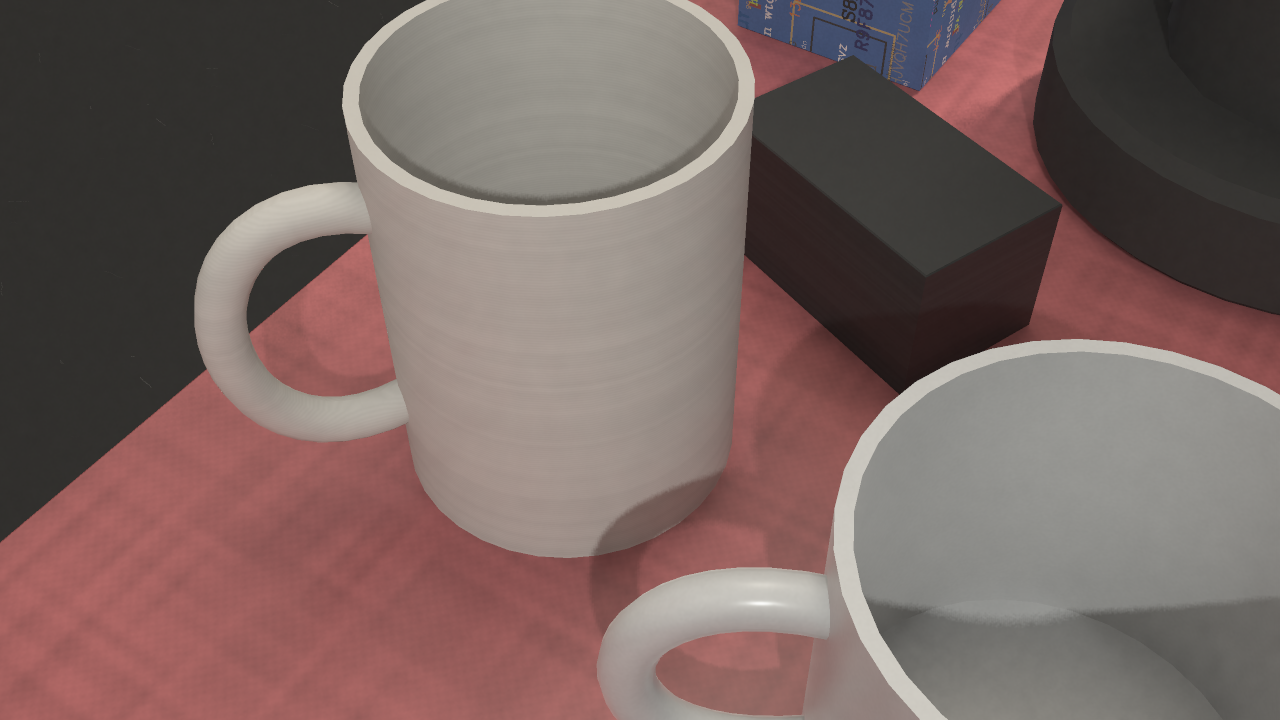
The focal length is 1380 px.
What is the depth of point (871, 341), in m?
0.336
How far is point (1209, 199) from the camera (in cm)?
33.7
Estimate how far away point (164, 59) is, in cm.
202.6
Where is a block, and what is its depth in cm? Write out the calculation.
Pixel: (891, 222)
Edges: (815, 318), (952, 126)
Size in the image = √((952 - 815)² + (318 - 126)²) = 236 px
True size ≈ 5.8 cm
Depth = focal length · true size / size in the image = 1380 · 5.8 / 236 = 33.9 cm
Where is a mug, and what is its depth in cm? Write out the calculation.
Pixel: (529, 308)
Edges: (209, 252), (741, 286)
Size in the image = √((741 - 209)² + (286 - 252)²) = 533 px
True size ≈ 10.2 cm
Depth = focal length · true size / size in the image = 1380 · 10.2 / 533 = 26.4 cm
